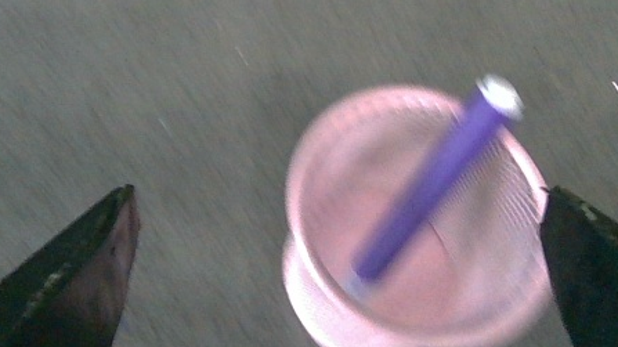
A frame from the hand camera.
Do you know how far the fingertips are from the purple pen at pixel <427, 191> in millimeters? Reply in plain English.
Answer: Distance is 104 mm.
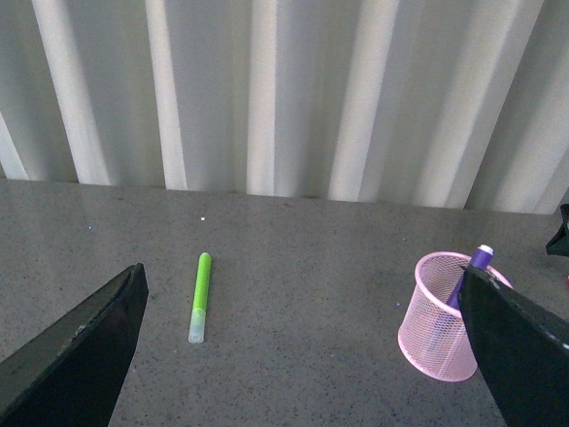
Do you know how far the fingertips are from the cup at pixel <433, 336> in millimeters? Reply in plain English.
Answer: Distance is 322 mm.
